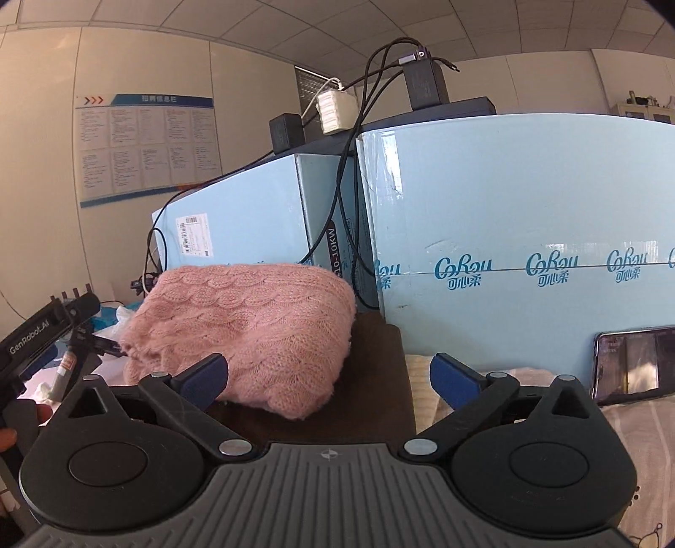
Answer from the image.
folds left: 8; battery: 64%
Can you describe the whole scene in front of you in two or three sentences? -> A pink knitted item rests on something dark brown, with large light blue boxes standing behind it and black cables and adapters draped over the top. A phone with a dark screen leans on the right, and part of another robotic device with a person's fingertips shows on the left. A notice board hangs on the pale wall in the background.
Compare the surface at [236, 308] with the point at pixel [371, 388]: which one is closer to the camera? Format: JSON -> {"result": "point at pixel [371, 388]"}
farther from camera: the surface at [209, 162] than the surface at [389, 342]? Format: JSON -> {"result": true}
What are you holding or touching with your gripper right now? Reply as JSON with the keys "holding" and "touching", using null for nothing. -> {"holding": null, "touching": null}
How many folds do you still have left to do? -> I have 8 folds left to do.
What's the distance to the surface at [397, 241] from the camera position (cm)? Format: JSON -> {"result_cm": 28.7}
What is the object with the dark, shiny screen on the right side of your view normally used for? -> It is a phone, normally used for calls, messages and running apps.
Please tell me the depth of the blue-edged notice board at pixel [146, 146] as seen from the camera. [cm] Format: JSON -> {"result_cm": 183.8}
